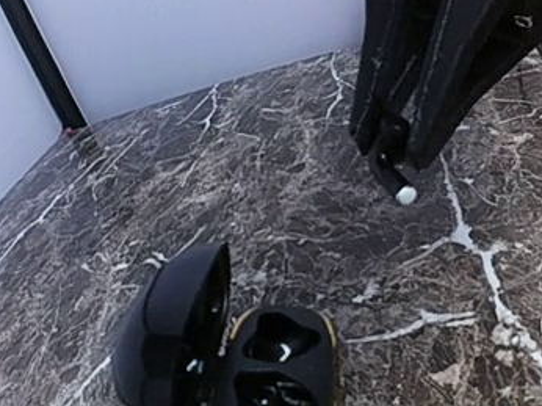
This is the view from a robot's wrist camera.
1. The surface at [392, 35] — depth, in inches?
5.8 inches
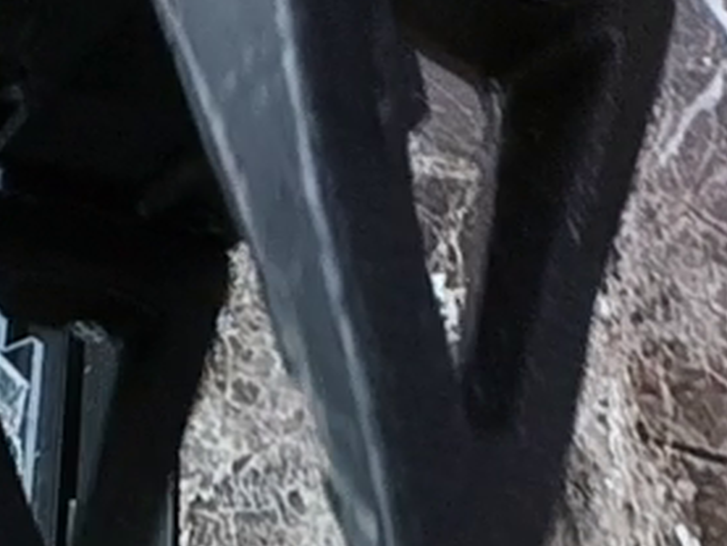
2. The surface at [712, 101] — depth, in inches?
9.2 inches
